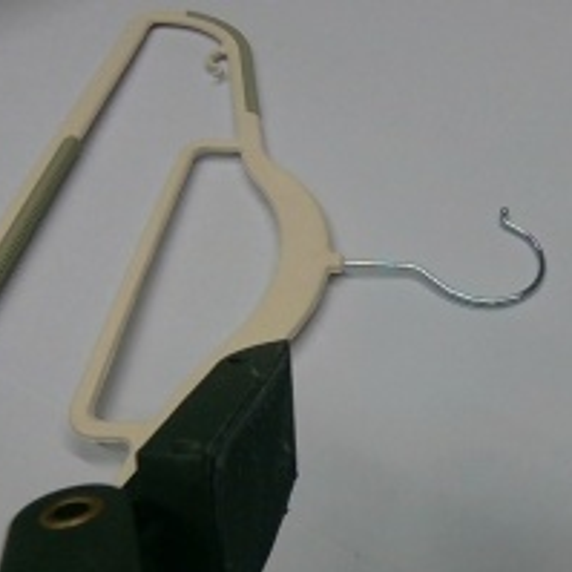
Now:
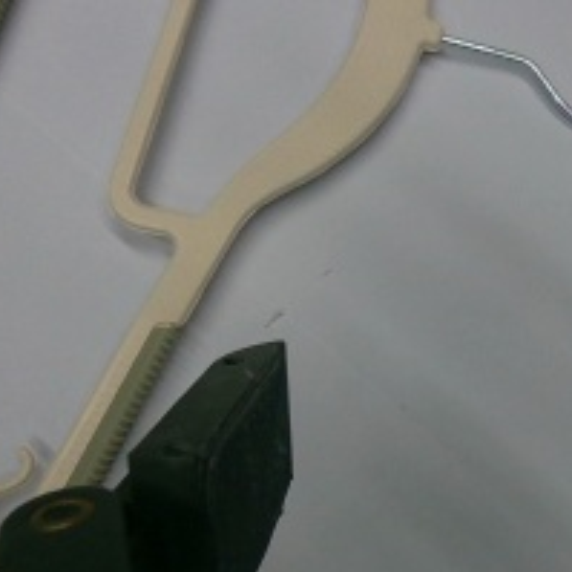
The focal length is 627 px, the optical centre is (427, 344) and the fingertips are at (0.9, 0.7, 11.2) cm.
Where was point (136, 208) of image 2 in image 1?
[94, 424]
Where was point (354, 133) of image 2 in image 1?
[281, 337]
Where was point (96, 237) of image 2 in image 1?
[54, 458]
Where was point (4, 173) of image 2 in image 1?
out of view
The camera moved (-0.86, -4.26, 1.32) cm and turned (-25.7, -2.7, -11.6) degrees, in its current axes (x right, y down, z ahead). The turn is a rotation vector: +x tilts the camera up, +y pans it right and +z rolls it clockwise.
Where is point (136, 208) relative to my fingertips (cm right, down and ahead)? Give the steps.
In image 1: (94, 424)
Lens distortion: small
Without the rotation = (94, 424) rotated by (25.7, 2.7, 11.6) degrees = (130, 67)
Parallax in y = 67 - 208 = -141 px
Pixels from centre = 67 - 344 = -277 px
Depth = (focal length * move down - pixels from centre * move ahead) / parallax = (627 * (-4.26) - (-277) * 1.32) / (-141) = (-2671.02 - (-365.64)) / (-141) = -2305.38 / (-141) = 16.4 cm
Right of the camera = (x - centre x) * depth / focal length = (136 - 427) * 16.4 / 627 = -7.6 cm
Down from the camera = (y - centre y) * depth / focal length = (208 - 344) * 16.4 / 627 = -3.6 cm
Offset = (right, down, depth) - fingertips = (-7.6, -3.6, 16.4) - (0.9, 0.7, 11.2) = (-8.5, -4.3, 5.2) cm
If I closed now, would that point be between the fingertips? no
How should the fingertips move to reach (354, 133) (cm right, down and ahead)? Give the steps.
In image 1: (281, 337)
Lens distortion: small
Without the rotation = (281, 337) rotated by (25.7, 2.7, 11.6) degrees = (332, 6)
Parallax in y = 6 - 133 = -127 px
Pixels from centre = 6 - 344 = -338 px
Depth = (focal length * move down - pixels from centre * move ahead) / parallax = (627 * (-4.26) - (-338) * 1.32) / (-127) = (-2671.02 - (-446.16)) / (-127) = -2224.86 / (-127) = 17.5 cm
Right of the camera = (x - centre x) * depth / focal length = (354 - 427) * 17.5 / 627 = -2.0 cm
Down from the camera = (y - centre y) * depth / focal length = (133 - 344) * 17.5 / 627 = -5.9 cm
Offset = (right, down, depth) - fingertips = (-2.0, -5.9, 17.5) - (0.9, 0.7, 11.2) = (-2.9, -6.6, 6.3) cm
If I closed now, would that point be between the fingertips? no
